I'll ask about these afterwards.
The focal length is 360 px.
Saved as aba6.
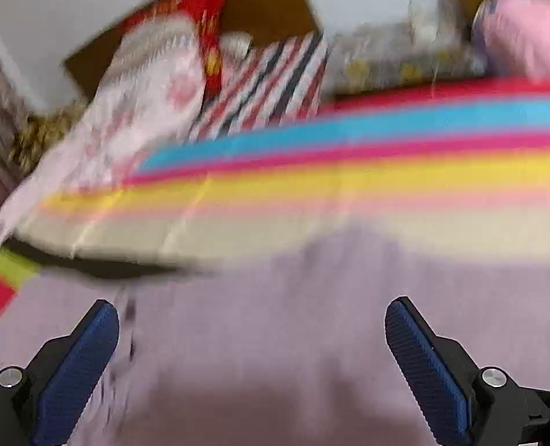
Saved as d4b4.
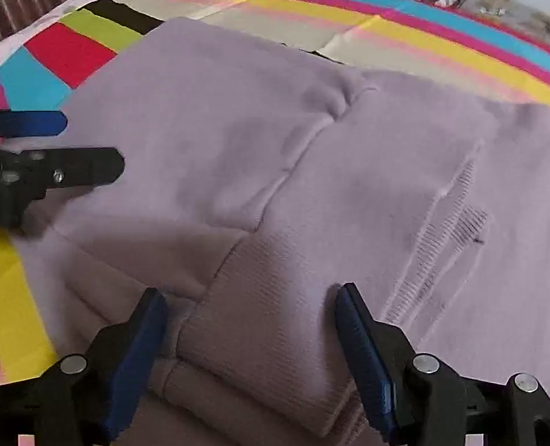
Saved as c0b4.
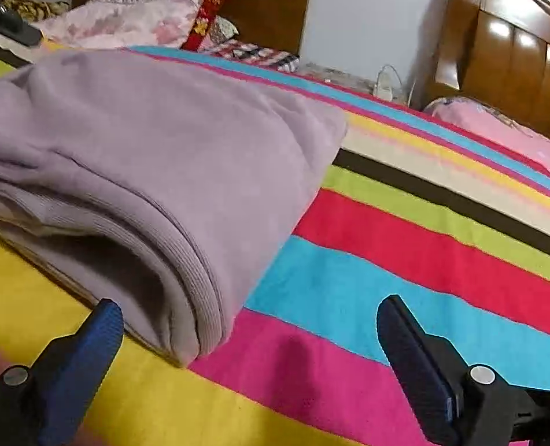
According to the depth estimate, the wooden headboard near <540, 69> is 1098 millimetres from the camera.
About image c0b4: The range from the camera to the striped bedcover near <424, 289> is 203 millimetres.
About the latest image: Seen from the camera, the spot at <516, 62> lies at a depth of 1122 millimetres.
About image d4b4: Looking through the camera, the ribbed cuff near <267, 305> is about 117 millimetres away.
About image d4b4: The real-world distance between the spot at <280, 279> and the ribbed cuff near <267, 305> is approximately 10 millimetres.
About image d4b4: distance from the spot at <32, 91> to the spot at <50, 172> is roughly 301 millimetres
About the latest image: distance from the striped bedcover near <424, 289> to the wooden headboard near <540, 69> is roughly 1527 millimetres
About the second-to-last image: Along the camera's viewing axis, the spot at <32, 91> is 330 millimetres out.
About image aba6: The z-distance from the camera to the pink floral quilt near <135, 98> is 1211 millimetres.
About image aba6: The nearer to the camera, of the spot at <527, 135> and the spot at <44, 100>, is the spot at <527, 135>.
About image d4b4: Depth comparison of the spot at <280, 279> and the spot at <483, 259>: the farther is the spot at <483, 259>.
